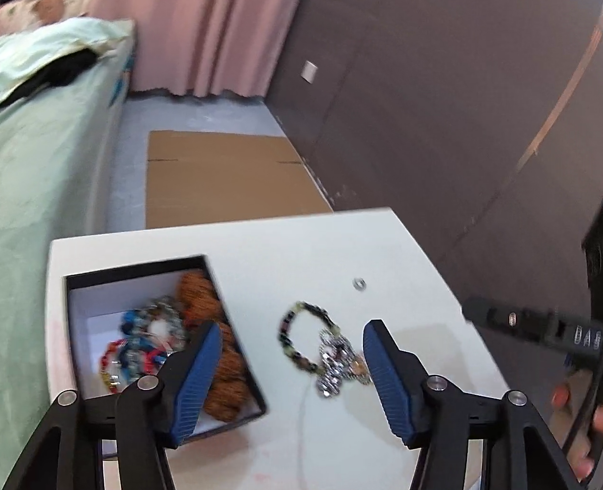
Query: How far is the black box seen at (166, 341) to the white table seen at (336, 245)?
1: 40.6 cm
2: 21.7 cm
Result: 2
Query: what depth is the black box seen at (166, 341) at
1: 18.3 cm
2: 28.2 cm
Result: 1
Query: Depth to the white table seen at (336, 245), please.
1: 327.2 cm
2: 33.9 cm
3: 72.2 cm
4: 153.7 cm
Result: 2
Query: What's nearer the camera in this picture, the surface at (346, 380) or the surface at (434, 361)?
1: the surface at (346, 380)
2: the surface at (434, 361)
Result: 1
Query: Say the depth of the surface at (411, 112).
1: 76.5 cm
2: 131.7 cm
3: 226.5 cm
Result: 1
Query: Where along the depth axis is the surface at (298, 372), counting from the camera?
1: 22.5 cm
2: 42.3 cm
Result: 1
Query: What's nearer the camera in this picture, the surface at (419, 111) or the surface at (334, 157)?
1: the surface at (419, 111)
2: the surface at (334, 157)
Result: 1
Query: Let me know the depth of the surface at (473, 374).
1: 13.8 cm
2: 27.6 cm
3: 6.9 cm
Result: 2
